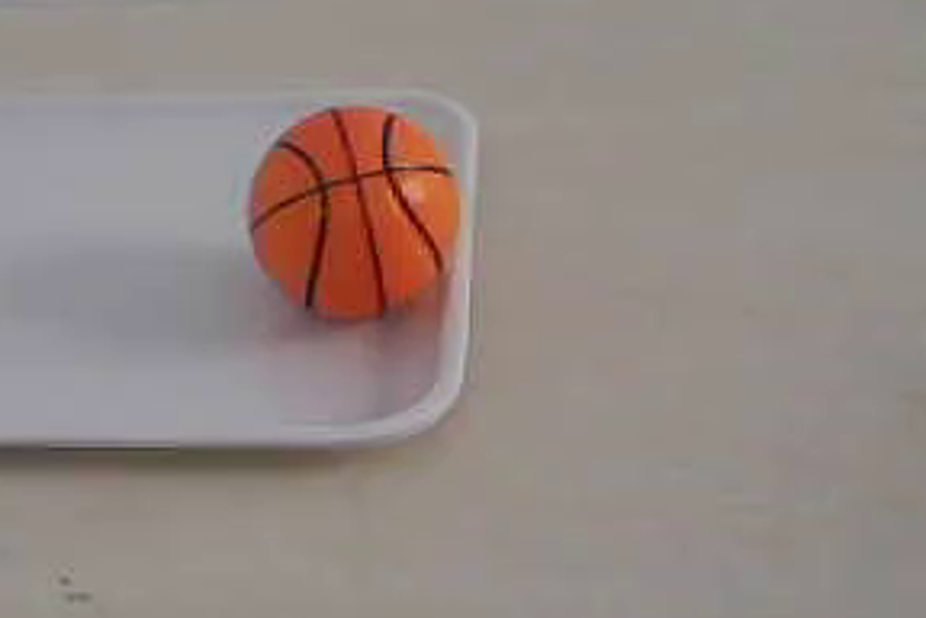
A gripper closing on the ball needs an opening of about 6 cm.
